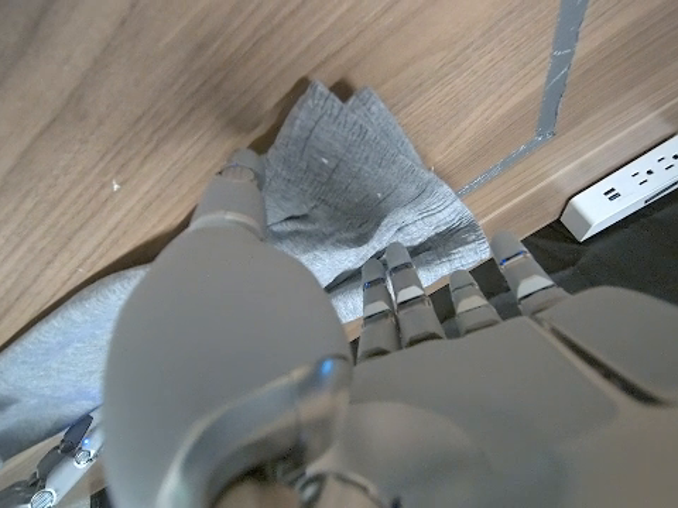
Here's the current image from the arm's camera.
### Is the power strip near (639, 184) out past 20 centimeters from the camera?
Yes.

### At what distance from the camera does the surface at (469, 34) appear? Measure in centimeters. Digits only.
17.0

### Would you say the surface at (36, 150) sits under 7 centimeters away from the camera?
No.

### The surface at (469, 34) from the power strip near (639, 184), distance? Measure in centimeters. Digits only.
40.0

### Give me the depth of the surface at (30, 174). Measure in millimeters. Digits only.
134

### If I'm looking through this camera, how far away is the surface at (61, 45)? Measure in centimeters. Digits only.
10.7

